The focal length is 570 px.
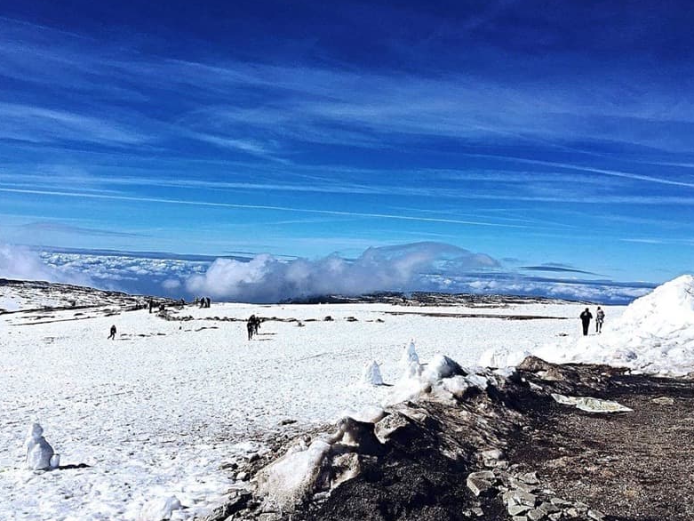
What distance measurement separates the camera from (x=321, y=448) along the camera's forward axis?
34.5ft

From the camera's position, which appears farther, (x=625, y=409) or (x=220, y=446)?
(x=625, y=409)

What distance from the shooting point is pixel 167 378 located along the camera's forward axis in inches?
1010

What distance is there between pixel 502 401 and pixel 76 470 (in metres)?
10.9

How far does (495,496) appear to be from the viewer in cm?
1018

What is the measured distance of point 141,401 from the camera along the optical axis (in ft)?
66.6

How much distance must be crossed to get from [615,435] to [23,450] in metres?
14.5

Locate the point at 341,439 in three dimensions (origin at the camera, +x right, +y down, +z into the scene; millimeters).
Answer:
(-106, 3513, 11132)

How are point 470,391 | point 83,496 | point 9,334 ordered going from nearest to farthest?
point 83,496
point 470,391
point 9,334

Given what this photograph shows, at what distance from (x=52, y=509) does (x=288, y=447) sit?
4656 mm

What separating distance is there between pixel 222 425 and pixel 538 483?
9136 mm

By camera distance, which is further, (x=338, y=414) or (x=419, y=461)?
(x=338, y=414)

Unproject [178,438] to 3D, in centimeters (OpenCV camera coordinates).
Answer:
(-444, 469, 1486)

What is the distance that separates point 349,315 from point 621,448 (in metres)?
58.2

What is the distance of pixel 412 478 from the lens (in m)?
10.4

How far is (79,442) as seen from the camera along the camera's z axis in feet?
48.1

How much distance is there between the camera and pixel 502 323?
2244 inches

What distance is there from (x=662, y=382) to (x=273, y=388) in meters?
14.4

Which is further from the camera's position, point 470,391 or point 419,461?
point 470,391

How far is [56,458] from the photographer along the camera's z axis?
489 inches

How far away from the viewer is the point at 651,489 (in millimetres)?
10218

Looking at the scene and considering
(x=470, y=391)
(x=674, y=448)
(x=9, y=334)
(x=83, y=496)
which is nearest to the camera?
(x=83, y=496)

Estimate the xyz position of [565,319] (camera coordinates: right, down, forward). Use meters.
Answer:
(23.75, 6.46, 62.31)
